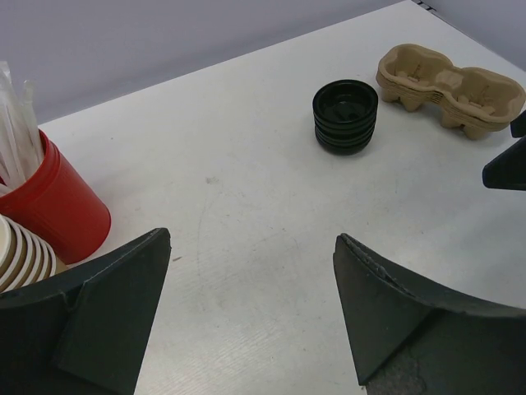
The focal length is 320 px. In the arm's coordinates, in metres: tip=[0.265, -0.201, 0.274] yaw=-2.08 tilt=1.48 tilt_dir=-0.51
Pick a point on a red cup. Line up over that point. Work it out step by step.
Red cup: at (55, 205)
Spot straight below the gripper: (261, 345)
Gap right in the image ~ -0.222 m
Gap up in the image ~ 0.117 m
Image right, in the arm's axes = (cos(yaw), sin(yaw)) = (cos(-2.08), sin(-2.08)) = (-0.487, -0.873)
Image up, in the arm's axes = (-sin(yaw), cos(yaw)) = (0.873, -0.487)
Move = gap right * image right + gap up * image up = -0.222 * (-0.487, -0.873) + 0.117 * (0.873, -0.487) = (0.210, 0.137) m
Target = tip + move = (0.265, -0.201) + (0.210, 0.137) = (0.475, -0.064) m
Length of the move = sqrt(0.210**2 + 0.137**2) = 0.251 m
Lined up before moving (within 0.02 m)? 0.251 >= 0.02, so no
